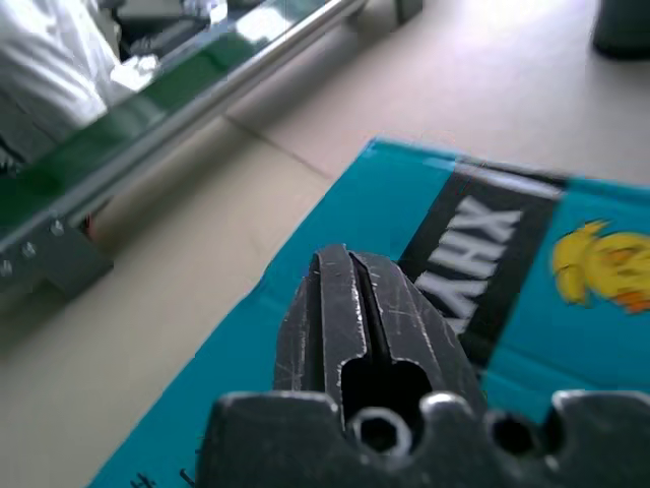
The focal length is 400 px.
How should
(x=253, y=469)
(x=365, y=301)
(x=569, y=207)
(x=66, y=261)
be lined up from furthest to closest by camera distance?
(x=66, y=261), (x=569, y=207), (x=365, y=301), (x=253, y=469)

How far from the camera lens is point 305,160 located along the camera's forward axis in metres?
0.340

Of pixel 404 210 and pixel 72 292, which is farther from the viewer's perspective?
pixel 72 292

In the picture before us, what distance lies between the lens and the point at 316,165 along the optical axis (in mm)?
332

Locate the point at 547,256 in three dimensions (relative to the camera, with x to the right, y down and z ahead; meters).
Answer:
(0.075, 0.004, 0.133)

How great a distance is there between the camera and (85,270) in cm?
30.2

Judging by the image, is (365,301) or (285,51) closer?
(365,301)

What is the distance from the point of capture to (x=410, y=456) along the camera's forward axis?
54mm

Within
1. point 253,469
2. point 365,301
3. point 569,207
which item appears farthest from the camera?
point 569,207

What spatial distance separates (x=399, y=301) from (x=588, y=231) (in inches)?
3.79

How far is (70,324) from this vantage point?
0.910ft

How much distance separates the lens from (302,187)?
31.9cm

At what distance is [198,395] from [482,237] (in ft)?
0.400

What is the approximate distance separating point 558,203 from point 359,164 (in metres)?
0.084

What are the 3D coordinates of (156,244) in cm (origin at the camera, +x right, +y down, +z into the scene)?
(-12.9, 0.1, 31.4)

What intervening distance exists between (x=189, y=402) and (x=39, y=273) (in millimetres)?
199

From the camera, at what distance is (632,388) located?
0.111 metres

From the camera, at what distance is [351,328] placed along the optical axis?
6.7cm

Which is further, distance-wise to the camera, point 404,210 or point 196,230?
point 196,230

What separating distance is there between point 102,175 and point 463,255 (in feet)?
0.864

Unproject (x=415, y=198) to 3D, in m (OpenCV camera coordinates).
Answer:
(0.038, -0.018, 0.161)

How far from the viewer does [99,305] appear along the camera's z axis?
0.284 metres

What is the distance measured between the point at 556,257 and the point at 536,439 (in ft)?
0.302
